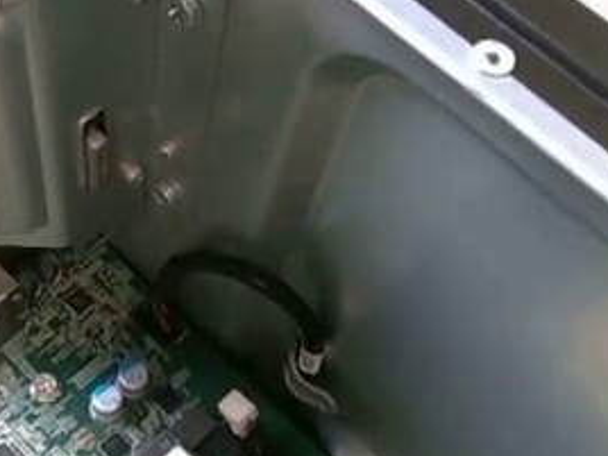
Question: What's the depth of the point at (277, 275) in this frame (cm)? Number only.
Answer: 20.0

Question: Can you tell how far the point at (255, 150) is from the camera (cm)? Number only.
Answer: 17.0

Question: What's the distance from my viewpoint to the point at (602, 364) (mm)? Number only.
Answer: 146

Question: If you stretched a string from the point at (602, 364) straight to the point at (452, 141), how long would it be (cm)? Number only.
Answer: 4.3

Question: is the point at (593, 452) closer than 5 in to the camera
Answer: no

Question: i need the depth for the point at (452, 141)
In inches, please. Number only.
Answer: 5.3

